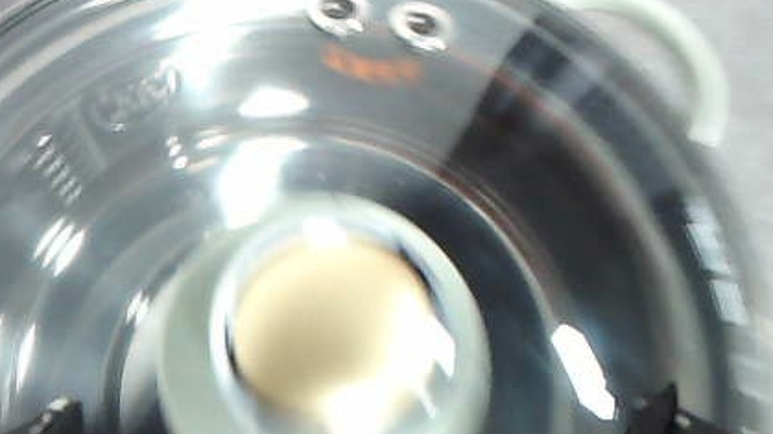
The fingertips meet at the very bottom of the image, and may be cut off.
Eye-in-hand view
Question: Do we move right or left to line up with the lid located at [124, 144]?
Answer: Going by the photo, left.

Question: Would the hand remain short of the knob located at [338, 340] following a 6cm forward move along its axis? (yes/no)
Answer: no

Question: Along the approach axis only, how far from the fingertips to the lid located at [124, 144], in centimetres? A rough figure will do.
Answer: About 14cm.

